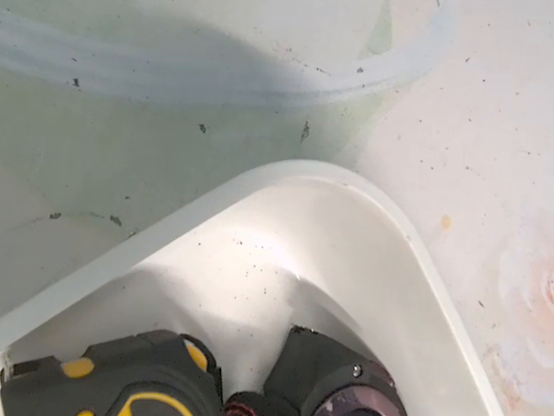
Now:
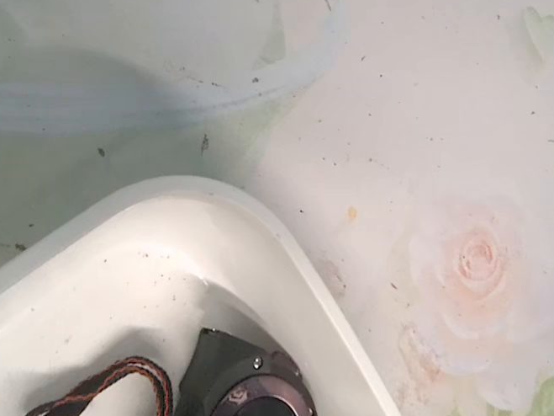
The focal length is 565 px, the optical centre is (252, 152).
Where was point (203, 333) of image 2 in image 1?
[295, 331]
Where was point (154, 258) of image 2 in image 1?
[247, 247]
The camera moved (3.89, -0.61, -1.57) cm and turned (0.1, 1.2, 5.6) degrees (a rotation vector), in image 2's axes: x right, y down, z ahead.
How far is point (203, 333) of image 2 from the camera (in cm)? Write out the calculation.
In image 1: (295, 331)
Lens distortion: small, but non-square pixels can throw off triangulation
Depth: about 23.8 cm
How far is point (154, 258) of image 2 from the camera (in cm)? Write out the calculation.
In image 1: (247, 247)
Lens distortion: small, but non-square pixels can throw off triangulation
Depth: about 24.2 cm
